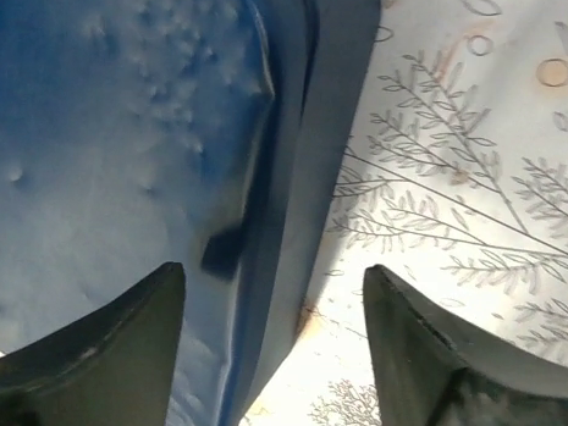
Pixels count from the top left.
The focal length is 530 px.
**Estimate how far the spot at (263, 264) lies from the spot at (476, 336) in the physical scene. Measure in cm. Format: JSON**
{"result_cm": 6.7}

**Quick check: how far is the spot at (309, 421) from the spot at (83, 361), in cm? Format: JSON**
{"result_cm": 19.3}

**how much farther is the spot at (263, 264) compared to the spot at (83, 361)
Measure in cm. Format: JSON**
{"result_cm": 6.6}

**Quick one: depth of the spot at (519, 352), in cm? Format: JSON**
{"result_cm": 8.5}

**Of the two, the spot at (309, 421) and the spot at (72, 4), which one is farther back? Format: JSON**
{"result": "spot at (309, 421)"}

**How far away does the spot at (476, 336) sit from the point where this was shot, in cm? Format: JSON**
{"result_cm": 9.2}

